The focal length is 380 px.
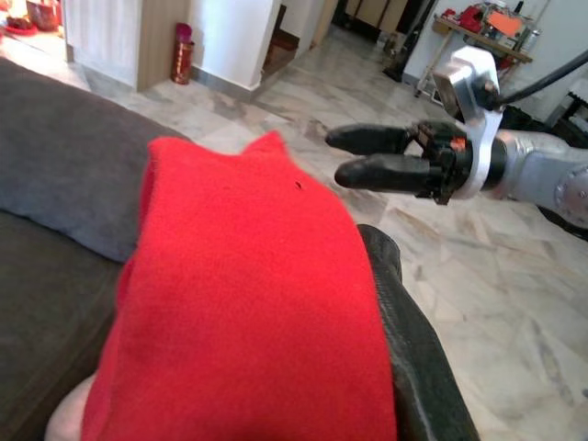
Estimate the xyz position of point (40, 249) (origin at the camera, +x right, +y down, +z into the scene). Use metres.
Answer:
(-0.384, 0.048, 0.558)

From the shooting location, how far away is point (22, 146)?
1.928ft

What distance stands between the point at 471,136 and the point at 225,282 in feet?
0.92

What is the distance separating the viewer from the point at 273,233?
6.5cm

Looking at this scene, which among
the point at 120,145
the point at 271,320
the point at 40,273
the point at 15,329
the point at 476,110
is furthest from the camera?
the point at 120,145

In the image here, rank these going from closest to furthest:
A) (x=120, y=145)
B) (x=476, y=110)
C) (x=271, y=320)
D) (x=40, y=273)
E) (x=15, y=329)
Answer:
(x=271, y=320)
(x=476, y=110)
(x=15, y=329)
(x=40, y=273)
(x=120, y=145)

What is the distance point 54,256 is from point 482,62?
23.77 inches

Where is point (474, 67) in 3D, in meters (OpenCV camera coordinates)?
(0.128, -0.108, 0.266)

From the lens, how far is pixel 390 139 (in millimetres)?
324

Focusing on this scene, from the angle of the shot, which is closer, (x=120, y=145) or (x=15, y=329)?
(x=15, y=329)

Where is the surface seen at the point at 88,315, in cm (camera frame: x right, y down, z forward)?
(-31.0, 14.6, 55.4)

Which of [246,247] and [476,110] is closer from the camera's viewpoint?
[246,247]

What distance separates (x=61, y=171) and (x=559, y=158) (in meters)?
0.65

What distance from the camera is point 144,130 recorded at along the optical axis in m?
0.67

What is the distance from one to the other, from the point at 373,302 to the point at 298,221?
0.063 feet

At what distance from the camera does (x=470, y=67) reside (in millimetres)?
267

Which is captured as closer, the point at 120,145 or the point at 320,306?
the point at 320,306

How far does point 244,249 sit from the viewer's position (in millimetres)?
62

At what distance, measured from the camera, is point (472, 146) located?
0.937 feet

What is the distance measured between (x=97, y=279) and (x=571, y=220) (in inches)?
23.98

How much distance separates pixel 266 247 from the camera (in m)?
0.06

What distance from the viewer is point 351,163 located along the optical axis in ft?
0.95

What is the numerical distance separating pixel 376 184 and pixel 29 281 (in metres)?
0.50
